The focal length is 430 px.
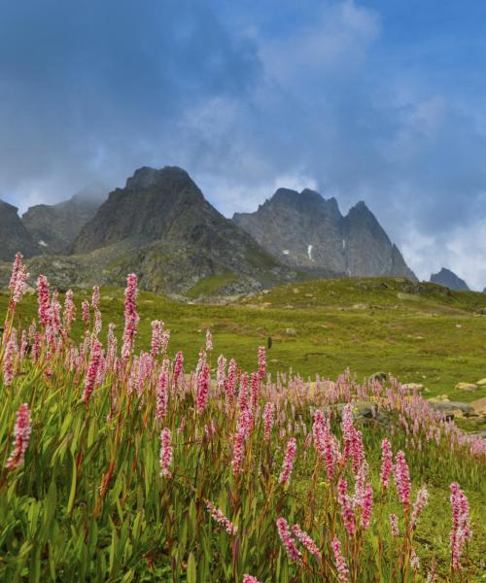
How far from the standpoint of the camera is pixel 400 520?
21.8 ft

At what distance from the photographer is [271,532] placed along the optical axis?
3.80 metres

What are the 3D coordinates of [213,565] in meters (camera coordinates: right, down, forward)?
(-0.24, 2.21, 3.47)

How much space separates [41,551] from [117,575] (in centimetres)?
59

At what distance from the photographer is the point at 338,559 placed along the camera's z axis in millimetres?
2615

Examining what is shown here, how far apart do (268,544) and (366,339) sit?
42699 millimetres

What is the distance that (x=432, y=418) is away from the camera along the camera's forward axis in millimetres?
11375

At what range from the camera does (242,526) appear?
364 centimetres

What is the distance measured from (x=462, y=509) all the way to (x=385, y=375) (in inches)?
929

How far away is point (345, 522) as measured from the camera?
2906 millimetres

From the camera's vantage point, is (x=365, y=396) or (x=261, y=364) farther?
(x=365, y=396)

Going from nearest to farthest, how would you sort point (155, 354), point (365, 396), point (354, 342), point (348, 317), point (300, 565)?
point (300, 565), point (155, 354), point (365, 396), point (354, 342), point (348, 317)

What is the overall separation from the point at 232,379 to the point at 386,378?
22143 mm

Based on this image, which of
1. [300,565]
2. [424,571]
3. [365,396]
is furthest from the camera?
[365,396]

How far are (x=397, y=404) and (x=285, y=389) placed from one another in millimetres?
3332

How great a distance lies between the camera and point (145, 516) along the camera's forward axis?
354cm

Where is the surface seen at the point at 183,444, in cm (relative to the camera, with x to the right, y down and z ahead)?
(-58, 148, 417)

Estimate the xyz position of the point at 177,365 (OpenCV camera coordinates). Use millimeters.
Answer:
(-730, 828, 4785)

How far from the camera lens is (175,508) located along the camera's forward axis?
3727 mm

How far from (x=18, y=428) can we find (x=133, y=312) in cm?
147

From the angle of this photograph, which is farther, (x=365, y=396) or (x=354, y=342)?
(x=354, y=342)

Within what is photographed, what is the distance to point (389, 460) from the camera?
10.5ft
